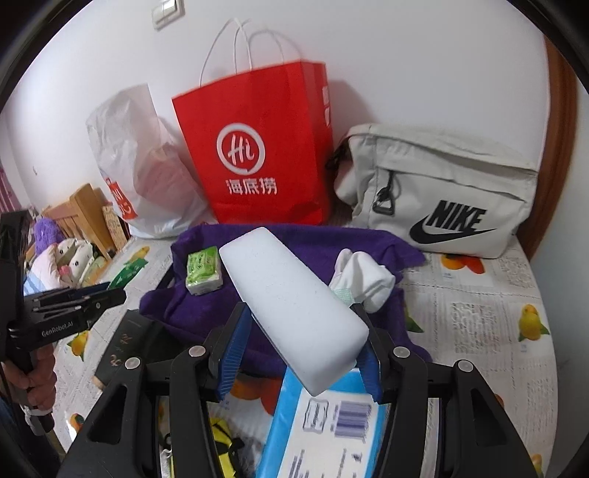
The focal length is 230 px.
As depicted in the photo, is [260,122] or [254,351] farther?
[260,122]

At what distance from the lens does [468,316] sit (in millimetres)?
231

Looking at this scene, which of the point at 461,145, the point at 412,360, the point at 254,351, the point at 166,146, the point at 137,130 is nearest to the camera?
the point at 412,360

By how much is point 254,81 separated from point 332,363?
0.315 meters

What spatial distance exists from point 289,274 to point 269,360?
14.0 cm

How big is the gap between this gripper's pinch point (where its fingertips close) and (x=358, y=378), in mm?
86

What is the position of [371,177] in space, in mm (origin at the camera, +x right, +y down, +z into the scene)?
(105, -106, 306)

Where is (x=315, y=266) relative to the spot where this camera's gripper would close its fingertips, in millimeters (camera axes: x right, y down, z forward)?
(23, -13, 198)

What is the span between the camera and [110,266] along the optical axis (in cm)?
40.9

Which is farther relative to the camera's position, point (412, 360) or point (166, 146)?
point (166, 146)

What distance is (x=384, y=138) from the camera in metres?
0.259

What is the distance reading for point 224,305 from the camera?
29.7cm

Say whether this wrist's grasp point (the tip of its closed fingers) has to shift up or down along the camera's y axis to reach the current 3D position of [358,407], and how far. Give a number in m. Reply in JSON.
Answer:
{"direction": "down", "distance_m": 0.085}

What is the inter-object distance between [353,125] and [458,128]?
20.3cm

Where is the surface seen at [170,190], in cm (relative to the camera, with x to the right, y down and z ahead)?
(-24.4, -11.4, 37.0)

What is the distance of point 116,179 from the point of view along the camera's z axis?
30.5 centimetres

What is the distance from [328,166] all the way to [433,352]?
309mm

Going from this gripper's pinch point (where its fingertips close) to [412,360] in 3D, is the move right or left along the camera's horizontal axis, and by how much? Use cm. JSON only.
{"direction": "right", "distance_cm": 3.9}

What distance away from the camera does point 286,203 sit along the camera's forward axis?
35.7 centimetres

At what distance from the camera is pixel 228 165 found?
338 millimetres

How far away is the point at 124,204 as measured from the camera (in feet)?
1.134

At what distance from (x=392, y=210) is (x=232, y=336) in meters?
0.277

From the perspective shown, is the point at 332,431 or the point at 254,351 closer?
the point at 332,431

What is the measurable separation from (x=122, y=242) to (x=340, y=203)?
2.827ft

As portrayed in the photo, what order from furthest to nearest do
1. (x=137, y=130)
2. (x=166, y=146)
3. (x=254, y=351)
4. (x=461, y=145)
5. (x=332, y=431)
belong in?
(x=166, y=146), (x=137, y=130), (x=461, y=145), (x=254, y=351), (x=332, y=431)

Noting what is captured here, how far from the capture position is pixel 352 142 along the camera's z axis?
0.287 meters

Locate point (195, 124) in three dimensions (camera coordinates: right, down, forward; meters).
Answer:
(-0.167, -0.203, 0.297)
